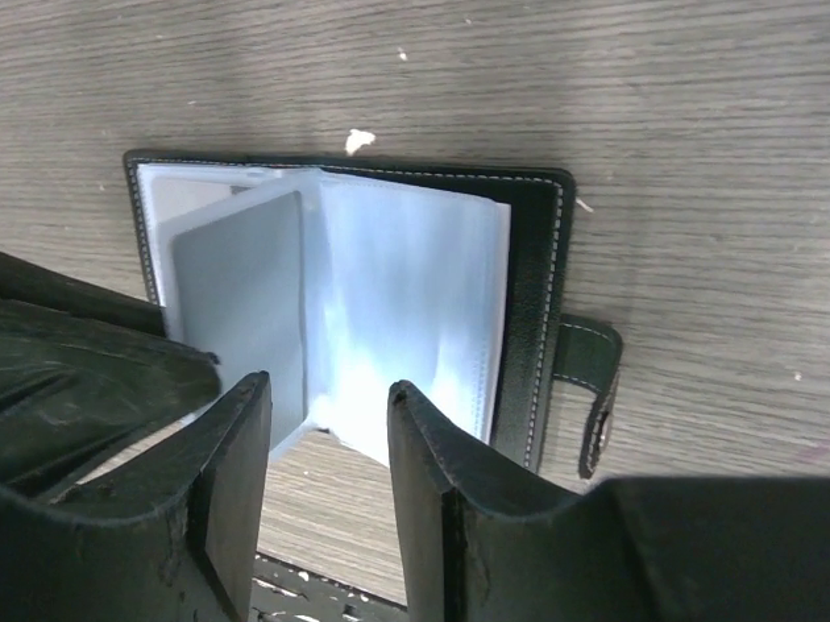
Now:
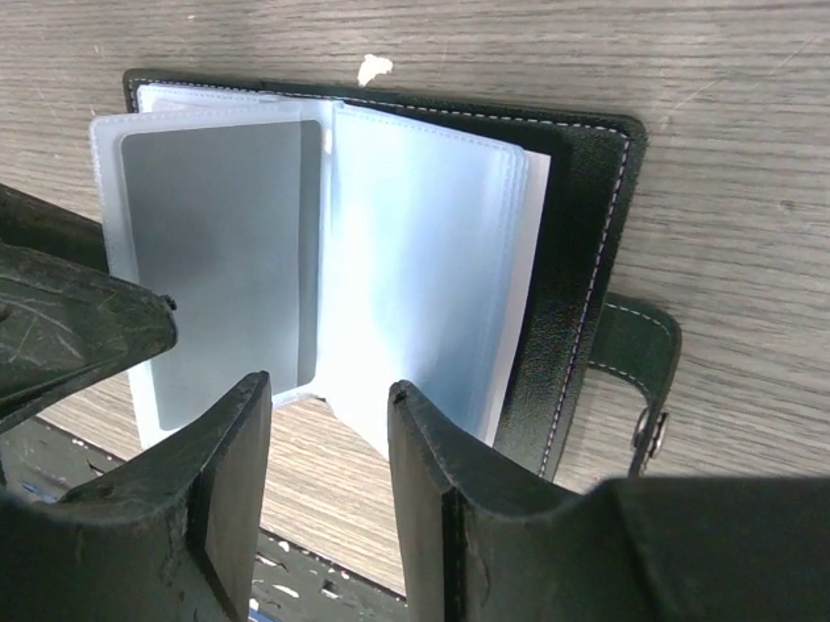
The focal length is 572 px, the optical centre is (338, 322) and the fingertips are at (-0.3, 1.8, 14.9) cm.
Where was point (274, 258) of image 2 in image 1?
[283, 312]
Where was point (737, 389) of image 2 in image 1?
[696, 393]
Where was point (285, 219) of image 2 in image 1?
[291, 277]
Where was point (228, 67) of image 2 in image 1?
[227, 144]
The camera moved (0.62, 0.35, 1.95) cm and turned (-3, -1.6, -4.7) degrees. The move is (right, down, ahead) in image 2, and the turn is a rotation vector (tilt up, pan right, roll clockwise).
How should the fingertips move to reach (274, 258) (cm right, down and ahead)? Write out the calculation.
Match in image 1: (283, 312)
Lens distortion: small
With the camera's turn undone = (283, 312) rotated by (3, 1.6, 4.7) degrees = (301, 278)
Disparity in x = 301 - 274 = 27 px
Pixels from centre = 301 - 338 = -37 px
Depth = (focal length * move right - pixels from centre * move ahead) / disparity = (572 * 0.62 - (-37) * 1.95) / 27 = (354.64 - (-72.15)) / 27 = 426.79 / 27 = 15.8 cm
Right of the camera = (x - centre x) * depth / focal length = (274 - 338) * 15.8 / 572 = -1.8 cm
Down from the camera = (y - centre y) * depth / focal length = (258 - 322) * 15.8 / 572 = -1.8 cm
Offset = (right, down, depth) - fingertips = (-1.8, -1.8, 15.8) - (-0.3, 1.8, 14.9) = (-1.5, -3.6, 0.9) cm
If I closed now, would that point be between the fingertips? no
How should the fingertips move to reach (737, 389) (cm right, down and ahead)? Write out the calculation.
Match in image 1: (696, 393)
Lens distortion: small
With the camera's turn undone = (696, 393) rotated by (3, 1.6, 4.7) degrees = (710, 394)
Disparity in x = 710 - 737 = -27 px
Pixels from centre = 710 - 338 = 372 px
Depth = (focal length * move right - pixels from centre * move ahead) / disparity = (572 * 0.62 - 372 * 1.95) / (-27) = (354.64 - 725.4) / (-27) = -370.76 / (-27) = 13.7 cm
Right of the camera = (x - centre x) * depth / focal length = (737 - 338) * 13.7 / 572 = 9.6 cm
Down from the camera = (y - centre y) * depth / focal length = (389 - 322) * 13.7 / 572 = 1.6 cm
Offset = (right, down, depth) - fingertips = (9.6, 1.6, 13.7) - (-0.3, 1.8, 14.9) = (9.9, -0.2, -1.2) cm
If I closed now, would that point be between the fingertips? no
